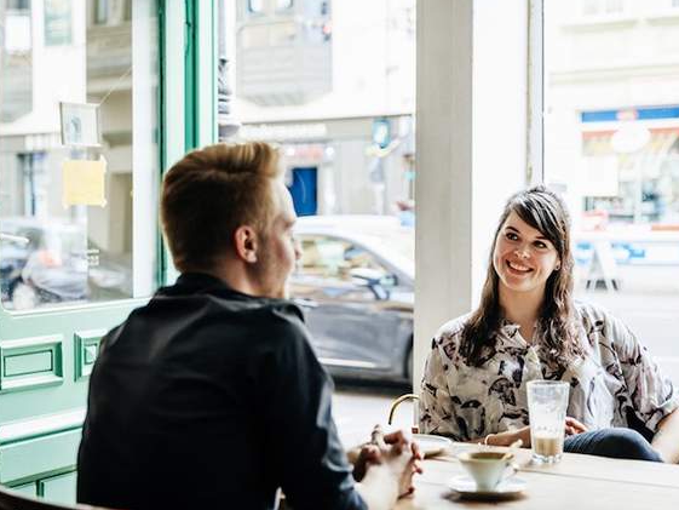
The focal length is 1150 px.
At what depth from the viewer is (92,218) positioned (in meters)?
4.11

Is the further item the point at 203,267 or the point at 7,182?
the point at 7,182

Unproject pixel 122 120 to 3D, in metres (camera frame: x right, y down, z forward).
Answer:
(-0.77, -0.48, 4.13)

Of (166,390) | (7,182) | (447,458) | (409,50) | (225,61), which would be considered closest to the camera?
(166,390)

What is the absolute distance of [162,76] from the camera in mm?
4215

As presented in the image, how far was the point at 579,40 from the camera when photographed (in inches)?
163

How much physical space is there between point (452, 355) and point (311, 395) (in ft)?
3.94

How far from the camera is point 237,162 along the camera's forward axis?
5.41 ft

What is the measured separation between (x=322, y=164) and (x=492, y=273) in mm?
7699

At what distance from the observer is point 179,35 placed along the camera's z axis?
4.26 m

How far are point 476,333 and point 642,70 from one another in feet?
6.31

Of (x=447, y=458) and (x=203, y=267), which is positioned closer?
(x=203, y=267)

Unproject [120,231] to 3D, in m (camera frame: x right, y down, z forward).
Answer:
(-0.79, -0.08, 4.18)

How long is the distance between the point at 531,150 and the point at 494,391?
1.52m

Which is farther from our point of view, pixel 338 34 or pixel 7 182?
pixel 338 34

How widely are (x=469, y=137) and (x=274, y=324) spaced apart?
2.23m

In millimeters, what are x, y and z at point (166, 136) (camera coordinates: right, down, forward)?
(-635, -436, 4243)

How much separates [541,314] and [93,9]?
7.15 feet

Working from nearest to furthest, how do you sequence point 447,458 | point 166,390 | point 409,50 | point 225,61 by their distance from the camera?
point 166,390, point 447,458, point 225,61, point 409,50

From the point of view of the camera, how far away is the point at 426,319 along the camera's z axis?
12.4 feet

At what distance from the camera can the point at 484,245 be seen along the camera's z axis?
12.3 feet

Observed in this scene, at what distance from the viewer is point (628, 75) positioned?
427 cm

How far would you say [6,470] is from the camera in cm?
353
